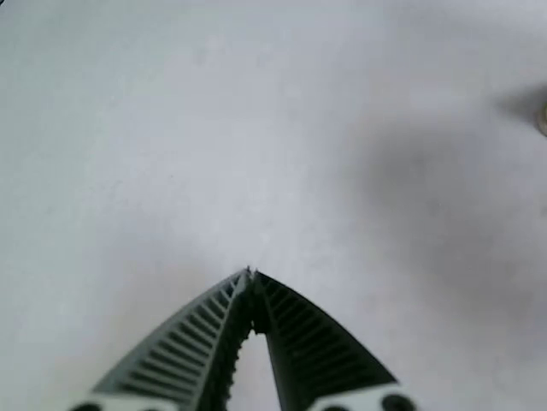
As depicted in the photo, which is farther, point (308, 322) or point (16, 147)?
point (16, 147)

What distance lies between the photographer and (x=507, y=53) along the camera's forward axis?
266mm

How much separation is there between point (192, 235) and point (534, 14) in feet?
0.960

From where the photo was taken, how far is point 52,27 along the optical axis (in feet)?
1.334

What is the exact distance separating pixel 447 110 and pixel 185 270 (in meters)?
0.193

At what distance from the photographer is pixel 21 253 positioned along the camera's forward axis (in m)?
0.257

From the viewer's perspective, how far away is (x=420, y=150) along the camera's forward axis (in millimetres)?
239

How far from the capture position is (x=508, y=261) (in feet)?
0.636

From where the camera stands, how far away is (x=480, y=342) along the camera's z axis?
17.7 cm

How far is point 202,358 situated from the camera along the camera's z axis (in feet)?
0.294

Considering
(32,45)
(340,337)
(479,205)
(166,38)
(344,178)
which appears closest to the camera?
(340,337)

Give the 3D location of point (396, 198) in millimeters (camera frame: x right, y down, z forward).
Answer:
(71, -4, 225)

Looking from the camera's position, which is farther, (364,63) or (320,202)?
(364,63)

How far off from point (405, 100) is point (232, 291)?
20.1 cm

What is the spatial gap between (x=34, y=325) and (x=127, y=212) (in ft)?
0.276

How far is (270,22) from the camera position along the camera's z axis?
336 millimetres

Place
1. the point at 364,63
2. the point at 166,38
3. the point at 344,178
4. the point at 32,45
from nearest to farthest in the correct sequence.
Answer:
the point at 344,178, the point at 364,63, the point at 166,38, the point at 32,45

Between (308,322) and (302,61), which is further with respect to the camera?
(302,61)

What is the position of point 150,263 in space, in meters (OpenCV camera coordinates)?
(-0.074, 0.035, 0.234)

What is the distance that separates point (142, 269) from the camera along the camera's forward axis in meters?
0.233

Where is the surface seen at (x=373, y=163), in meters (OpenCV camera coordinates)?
(0.062, -0.027, 0.240)

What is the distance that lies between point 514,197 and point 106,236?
0.244m

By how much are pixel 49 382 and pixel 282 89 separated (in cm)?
23.7
